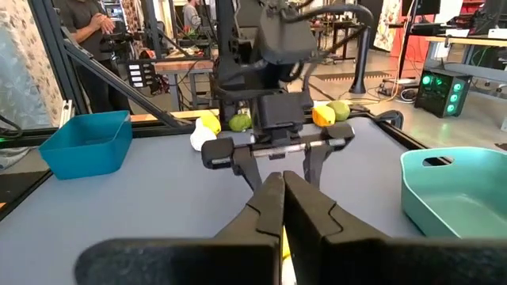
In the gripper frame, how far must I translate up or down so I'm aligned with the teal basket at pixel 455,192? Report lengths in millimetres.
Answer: Move the gripper 146mm down.
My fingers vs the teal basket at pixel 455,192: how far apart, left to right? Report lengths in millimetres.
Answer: Looks like 286mm right.
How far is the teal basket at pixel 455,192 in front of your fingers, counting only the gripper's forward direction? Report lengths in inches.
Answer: 9.1in ahead.
